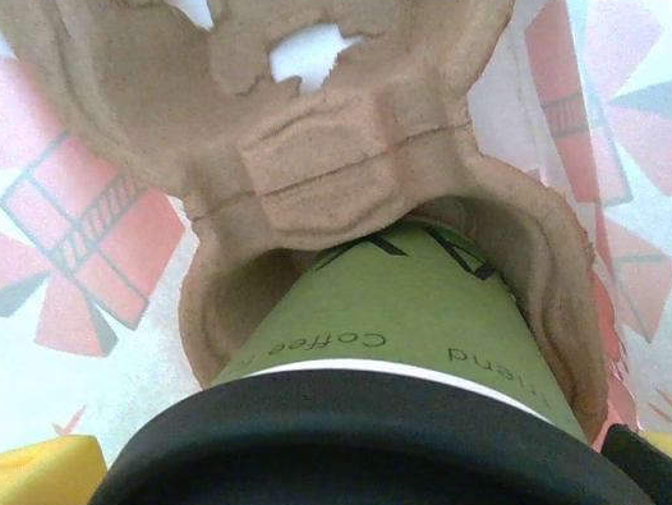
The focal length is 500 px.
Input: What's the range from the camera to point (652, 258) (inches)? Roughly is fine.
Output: 7 inches
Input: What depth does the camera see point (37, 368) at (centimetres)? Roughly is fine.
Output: 23 centimetres
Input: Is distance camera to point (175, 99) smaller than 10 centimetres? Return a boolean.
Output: False
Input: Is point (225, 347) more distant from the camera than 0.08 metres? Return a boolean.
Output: True
